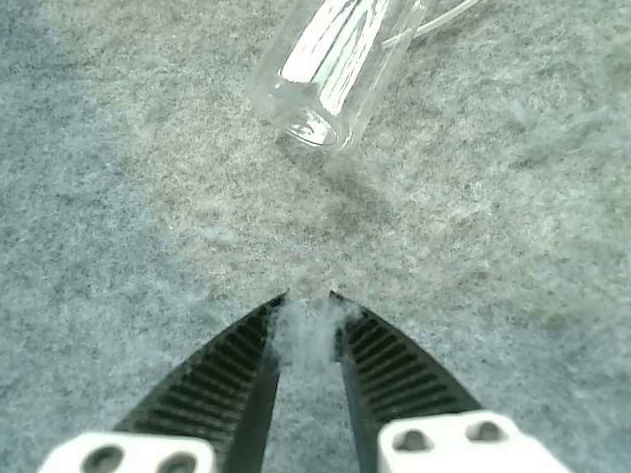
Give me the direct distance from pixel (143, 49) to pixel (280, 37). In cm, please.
6.0
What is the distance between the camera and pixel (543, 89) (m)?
0.162
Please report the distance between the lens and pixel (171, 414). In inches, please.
3.4
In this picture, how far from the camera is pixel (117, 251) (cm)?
17.3
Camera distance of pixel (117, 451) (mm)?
75
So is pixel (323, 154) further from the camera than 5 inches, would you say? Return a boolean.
true
